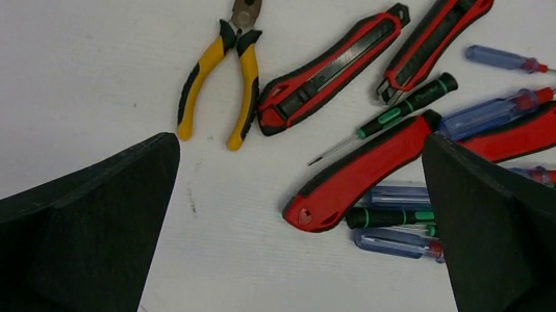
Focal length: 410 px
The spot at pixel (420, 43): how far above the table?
It's 17 mm up.
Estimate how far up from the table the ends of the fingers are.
I'd estimate 181 mm.
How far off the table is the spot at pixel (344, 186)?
It's 19 mm up.
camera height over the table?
It's 328 mm up.
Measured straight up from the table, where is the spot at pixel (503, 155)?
Its height is 16 mm.
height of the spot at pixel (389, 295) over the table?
Its height is 0 mm.
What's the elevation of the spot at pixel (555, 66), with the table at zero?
Its height is 0 mm.
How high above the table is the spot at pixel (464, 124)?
It's 17 mm up.
